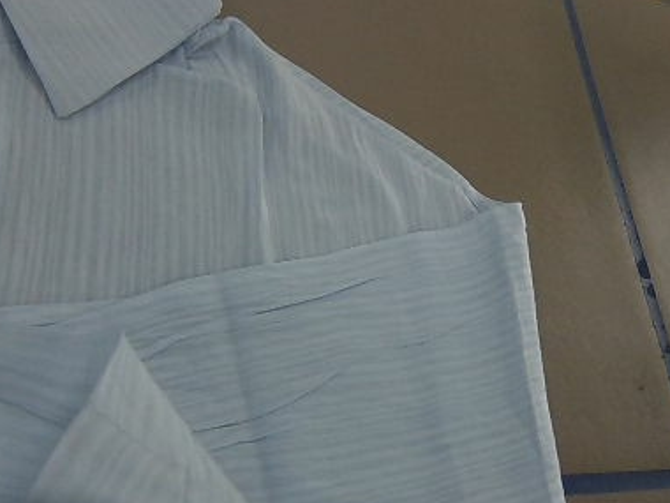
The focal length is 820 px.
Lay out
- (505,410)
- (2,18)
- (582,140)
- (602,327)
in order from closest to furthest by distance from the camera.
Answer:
(2,18)
(505,410)
(602,327)
(582,140)

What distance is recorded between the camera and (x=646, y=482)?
16.60 inches

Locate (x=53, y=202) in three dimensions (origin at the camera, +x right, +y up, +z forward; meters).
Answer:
(-0.105, 0.018, 0.318)

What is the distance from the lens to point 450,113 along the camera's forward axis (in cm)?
46.7

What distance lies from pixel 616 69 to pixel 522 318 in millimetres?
277

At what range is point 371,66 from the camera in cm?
44.8

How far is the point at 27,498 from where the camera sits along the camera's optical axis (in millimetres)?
260

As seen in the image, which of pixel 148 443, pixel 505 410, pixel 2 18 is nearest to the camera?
pixel 148 443

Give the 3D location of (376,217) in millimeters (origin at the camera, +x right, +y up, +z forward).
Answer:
(20, 16, 402)

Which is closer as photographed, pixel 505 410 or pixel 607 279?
pixel 505 410

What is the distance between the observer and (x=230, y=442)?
31.1 cm

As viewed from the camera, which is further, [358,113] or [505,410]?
[358,113]

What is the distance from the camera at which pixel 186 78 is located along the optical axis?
37.7cm

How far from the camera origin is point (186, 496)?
278 mm

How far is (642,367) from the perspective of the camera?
1.513 ft

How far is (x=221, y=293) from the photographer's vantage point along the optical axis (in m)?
0.34

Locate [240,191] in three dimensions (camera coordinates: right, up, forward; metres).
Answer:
(-0.041, 0.026, 0.365)

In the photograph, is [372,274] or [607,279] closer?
[372,274]

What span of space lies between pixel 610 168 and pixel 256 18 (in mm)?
257

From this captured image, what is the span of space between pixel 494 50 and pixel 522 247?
0.16 meters

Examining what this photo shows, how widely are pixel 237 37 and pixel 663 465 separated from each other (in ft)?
1.04

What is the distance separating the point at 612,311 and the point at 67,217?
307 mm

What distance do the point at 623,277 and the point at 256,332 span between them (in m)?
0.26
